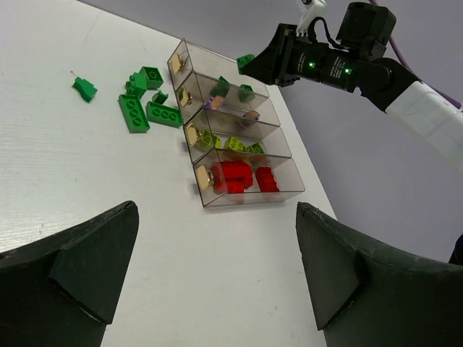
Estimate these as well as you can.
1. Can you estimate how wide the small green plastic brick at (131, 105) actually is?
0.034 m
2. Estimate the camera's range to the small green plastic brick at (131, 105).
0.456 m
